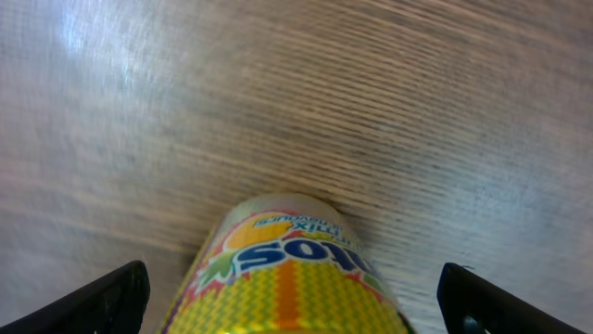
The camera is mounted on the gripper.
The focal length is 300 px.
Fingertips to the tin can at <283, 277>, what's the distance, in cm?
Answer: 3.5
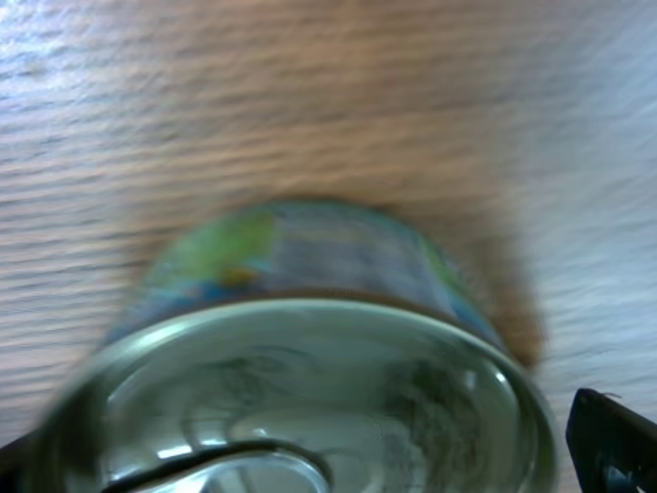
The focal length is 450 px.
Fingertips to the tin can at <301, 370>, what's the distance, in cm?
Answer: 2.5
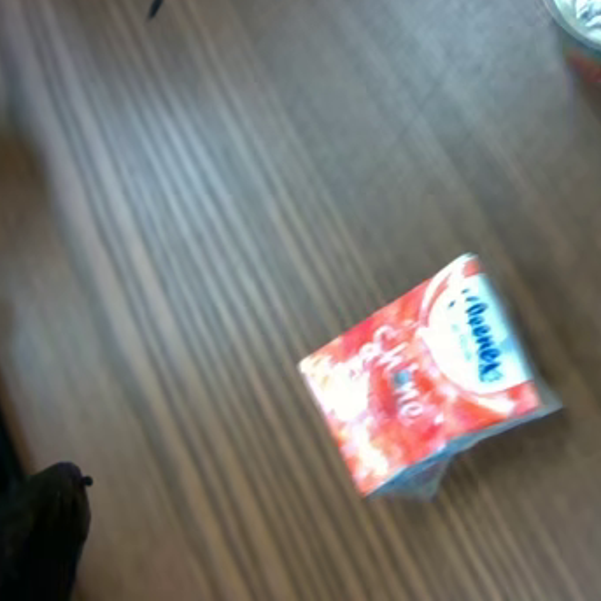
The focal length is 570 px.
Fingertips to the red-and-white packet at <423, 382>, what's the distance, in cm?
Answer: 8.8
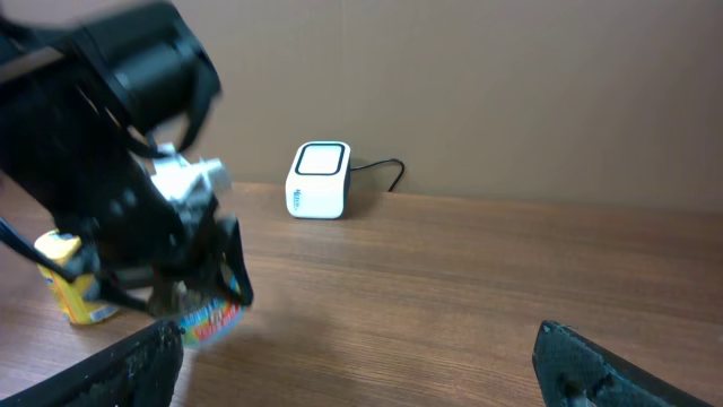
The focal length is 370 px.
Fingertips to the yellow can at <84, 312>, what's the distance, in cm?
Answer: 38.4
